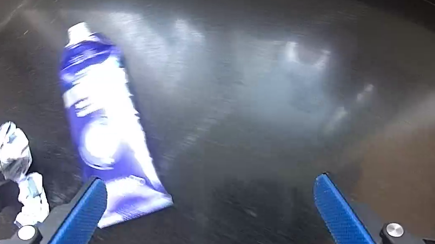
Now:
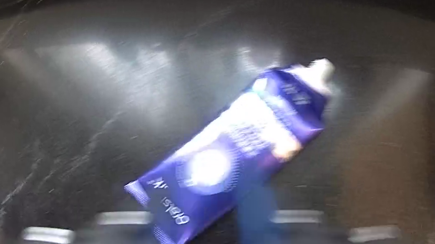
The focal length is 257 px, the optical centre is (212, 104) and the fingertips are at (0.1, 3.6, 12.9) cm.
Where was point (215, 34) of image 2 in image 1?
[265, 23]
